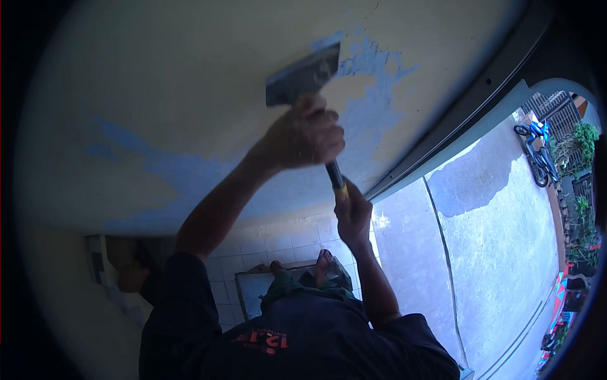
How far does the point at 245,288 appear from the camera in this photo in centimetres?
140.4

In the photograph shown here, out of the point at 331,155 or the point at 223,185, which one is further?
the point at 223,185

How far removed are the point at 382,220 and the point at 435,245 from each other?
0.945 metres

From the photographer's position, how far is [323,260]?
1.338 metres

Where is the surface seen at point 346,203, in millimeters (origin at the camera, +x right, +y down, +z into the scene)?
(58, 30, 317)

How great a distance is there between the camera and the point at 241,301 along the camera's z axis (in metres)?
1.375

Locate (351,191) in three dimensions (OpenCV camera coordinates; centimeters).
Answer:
(6.9, 1.0, 32.3)

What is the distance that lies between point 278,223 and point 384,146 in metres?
1.738

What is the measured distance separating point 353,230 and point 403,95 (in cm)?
26.6

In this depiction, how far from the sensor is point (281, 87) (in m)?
0.206

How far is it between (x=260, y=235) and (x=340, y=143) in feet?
6.919

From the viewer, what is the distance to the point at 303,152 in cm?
22.8

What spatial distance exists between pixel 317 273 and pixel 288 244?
0.938 m

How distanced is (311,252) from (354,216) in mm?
1795

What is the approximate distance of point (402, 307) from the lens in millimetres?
2065

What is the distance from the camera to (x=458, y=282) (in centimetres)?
221.3

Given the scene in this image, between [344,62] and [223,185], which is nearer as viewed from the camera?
[344,62]

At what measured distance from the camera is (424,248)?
2.175 meters

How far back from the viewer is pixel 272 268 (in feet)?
4.510

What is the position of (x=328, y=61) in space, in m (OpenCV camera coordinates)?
(0.019, -0.135, 0.182)
